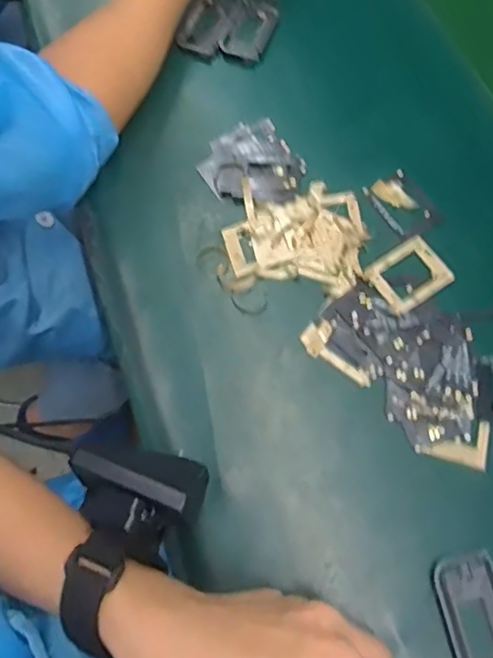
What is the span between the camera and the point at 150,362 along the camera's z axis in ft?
1.367

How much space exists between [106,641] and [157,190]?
29.6 centimetres

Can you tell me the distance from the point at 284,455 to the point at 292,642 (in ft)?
0.376

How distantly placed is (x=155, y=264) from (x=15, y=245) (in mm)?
255

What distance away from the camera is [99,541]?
30.9 centimetres

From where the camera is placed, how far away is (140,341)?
422mm

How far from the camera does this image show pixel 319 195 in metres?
0.443

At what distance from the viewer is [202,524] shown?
383 millimetres

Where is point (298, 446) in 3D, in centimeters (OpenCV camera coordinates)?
(3.3, 7.3, 39.6)

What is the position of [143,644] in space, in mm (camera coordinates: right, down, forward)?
(-47, 139, 291)

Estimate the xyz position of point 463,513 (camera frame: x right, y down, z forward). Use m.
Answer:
(0.131, 0.108, 0.377)

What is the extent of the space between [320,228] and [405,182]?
0.080 m

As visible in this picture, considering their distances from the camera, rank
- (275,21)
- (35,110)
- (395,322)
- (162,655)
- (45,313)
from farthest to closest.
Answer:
(45,313) → (275,21) → (395,322) → (35,110) → (162,655)

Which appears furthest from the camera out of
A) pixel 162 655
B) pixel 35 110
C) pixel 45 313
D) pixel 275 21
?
pixel 45 313

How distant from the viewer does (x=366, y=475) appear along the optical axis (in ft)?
1.275

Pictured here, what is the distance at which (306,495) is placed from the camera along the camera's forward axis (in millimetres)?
386

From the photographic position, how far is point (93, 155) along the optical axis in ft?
1.381

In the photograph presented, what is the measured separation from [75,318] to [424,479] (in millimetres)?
416

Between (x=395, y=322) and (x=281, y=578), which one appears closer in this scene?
(x=281, y=578)

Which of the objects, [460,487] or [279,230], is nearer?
[460,487]

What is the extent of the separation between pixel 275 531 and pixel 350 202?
0.235 meters

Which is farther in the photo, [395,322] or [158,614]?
[395,322]

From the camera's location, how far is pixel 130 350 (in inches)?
16.56
